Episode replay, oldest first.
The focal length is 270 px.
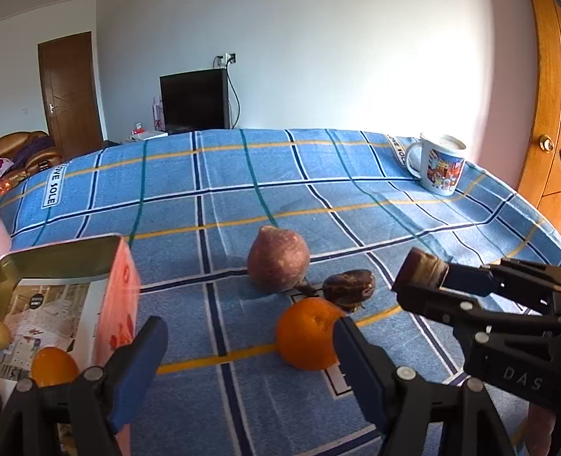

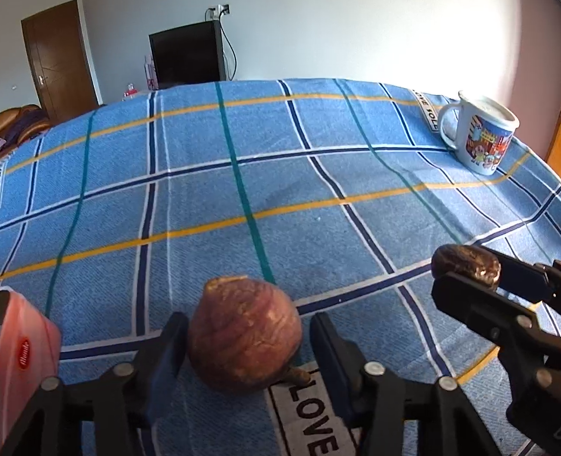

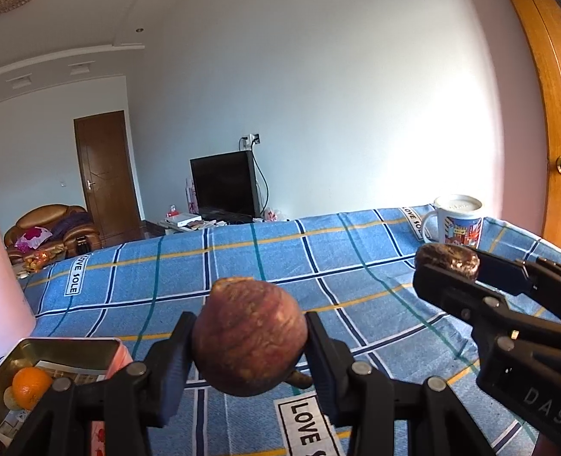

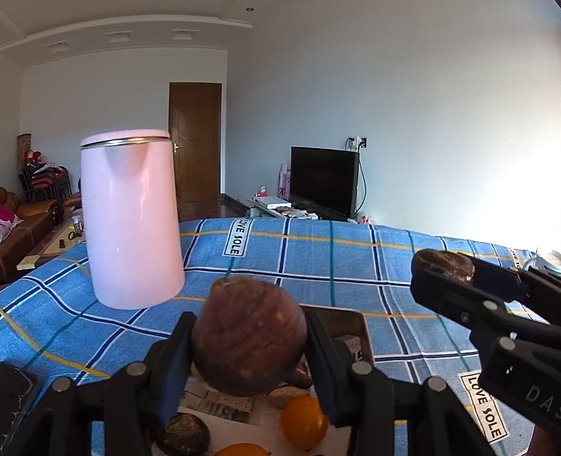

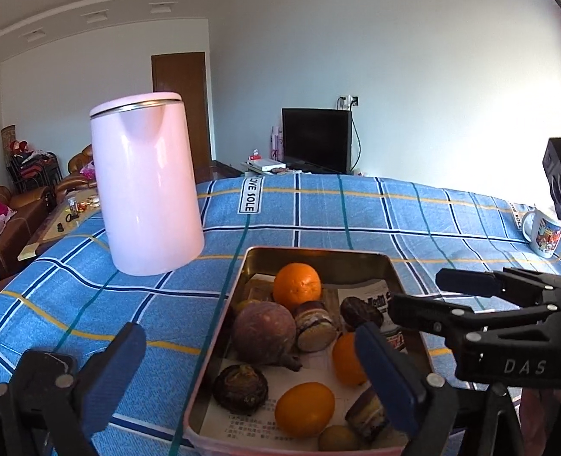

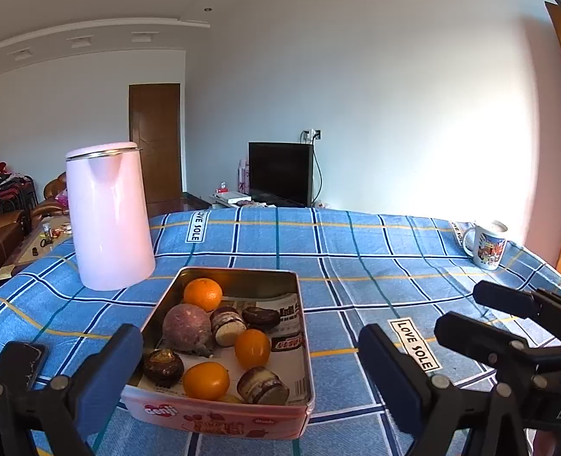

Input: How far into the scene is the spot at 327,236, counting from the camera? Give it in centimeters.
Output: 50.9
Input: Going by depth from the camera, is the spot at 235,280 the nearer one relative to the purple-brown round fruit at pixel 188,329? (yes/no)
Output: No.
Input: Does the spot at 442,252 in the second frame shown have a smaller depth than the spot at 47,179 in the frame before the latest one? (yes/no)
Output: Yes.
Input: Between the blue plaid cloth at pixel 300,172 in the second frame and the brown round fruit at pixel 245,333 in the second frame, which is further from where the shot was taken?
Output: blue plaid cloth
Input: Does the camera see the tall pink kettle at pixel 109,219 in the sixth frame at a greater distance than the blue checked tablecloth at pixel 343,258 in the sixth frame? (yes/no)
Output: No.
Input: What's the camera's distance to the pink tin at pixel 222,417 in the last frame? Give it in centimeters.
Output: 14.1
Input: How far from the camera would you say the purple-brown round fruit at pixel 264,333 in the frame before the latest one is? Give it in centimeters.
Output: 17.0
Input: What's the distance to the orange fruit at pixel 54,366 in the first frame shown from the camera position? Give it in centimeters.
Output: 9.3
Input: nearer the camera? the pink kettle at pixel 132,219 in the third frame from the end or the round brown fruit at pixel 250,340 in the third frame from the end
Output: round brown fruit
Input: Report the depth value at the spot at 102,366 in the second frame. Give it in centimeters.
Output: 10.1
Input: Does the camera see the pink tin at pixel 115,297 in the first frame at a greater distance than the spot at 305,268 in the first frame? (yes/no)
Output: No.
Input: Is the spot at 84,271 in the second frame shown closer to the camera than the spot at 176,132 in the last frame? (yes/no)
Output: Yes.
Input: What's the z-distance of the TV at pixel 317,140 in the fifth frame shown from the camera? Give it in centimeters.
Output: 182.3
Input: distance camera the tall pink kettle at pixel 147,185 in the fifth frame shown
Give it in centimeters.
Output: 26.0
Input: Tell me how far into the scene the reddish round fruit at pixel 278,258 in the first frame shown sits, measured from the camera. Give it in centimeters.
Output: 17.9
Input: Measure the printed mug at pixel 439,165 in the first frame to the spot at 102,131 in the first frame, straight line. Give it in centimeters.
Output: 453.2
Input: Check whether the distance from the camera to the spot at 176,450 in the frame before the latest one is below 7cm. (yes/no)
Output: No.
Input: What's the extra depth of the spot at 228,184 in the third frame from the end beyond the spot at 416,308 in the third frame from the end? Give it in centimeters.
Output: 400.5
